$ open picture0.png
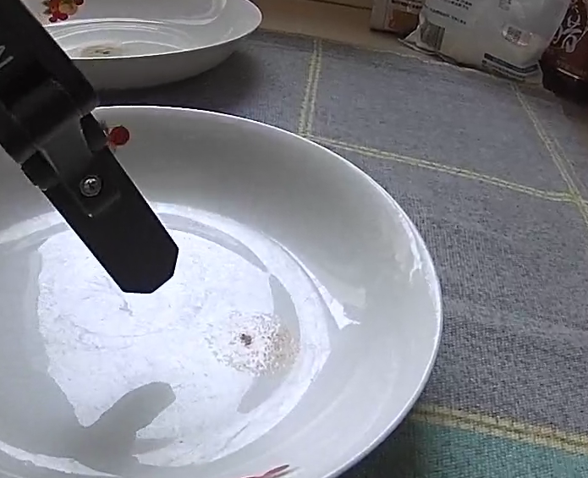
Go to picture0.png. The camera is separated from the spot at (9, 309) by 0.178 m.
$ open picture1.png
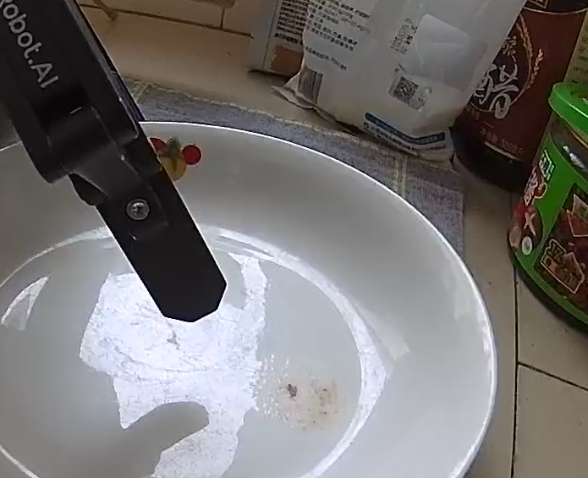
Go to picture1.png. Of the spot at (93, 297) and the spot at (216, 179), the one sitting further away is the spot at (216, 179).
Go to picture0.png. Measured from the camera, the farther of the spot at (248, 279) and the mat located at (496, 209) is the mat located at (496, 209).
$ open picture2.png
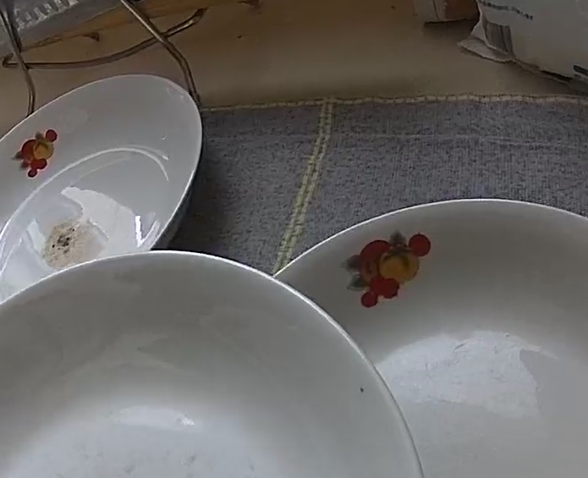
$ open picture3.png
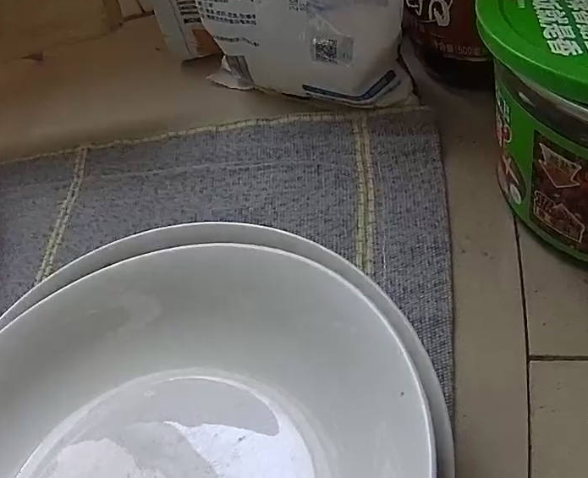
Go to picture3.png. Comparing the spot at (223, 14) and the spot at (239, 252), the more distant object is the spot at (223, 14).
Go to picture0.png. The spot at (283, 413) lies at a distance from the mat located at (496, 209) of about 0.164 m.
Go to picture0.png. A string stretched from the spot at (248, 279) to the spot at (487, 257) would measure 0.104 m.
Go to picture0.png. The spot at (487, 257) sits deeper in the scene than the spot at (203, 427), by 0.093 m.
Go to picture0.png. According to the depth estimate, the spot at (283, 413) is 0.162 m from the camera.
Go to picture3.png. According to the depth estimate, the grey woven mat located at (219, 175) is 0.277 m from the camera.
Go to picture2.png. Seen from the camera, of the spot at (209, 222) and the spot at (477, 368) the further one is the spot at (209, 222).
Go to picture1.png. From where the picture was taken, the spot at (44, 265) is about 0.180 m away.
